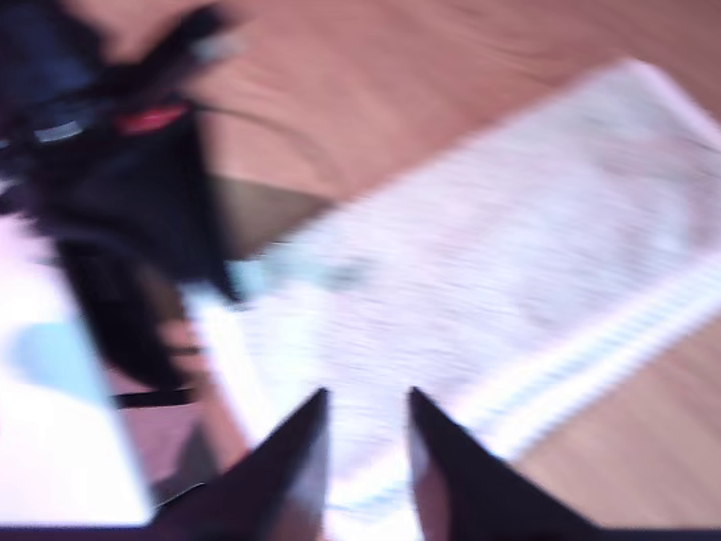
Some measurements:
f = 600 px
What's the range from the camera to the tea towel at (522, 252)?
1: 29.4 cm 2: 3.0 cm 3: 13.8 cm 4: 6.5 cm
1: 29.4 cm
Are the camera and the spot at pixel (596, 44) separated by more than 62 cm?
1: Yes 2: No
2: No
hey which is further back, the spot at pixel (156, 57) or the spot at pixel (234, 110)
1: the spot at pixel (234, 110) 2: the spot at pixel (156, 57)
1: the spot at pixel (234, 110)
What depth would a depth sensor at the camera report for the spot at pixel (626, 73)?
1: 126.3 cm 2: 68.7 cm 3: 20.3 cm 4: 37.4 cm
4: 37.4 cm
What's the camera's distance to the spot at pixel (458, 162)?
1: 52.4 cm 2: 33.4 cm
2: 33.4 cm
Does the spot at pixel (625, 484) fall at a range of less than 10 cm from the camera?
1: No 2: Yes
1: No
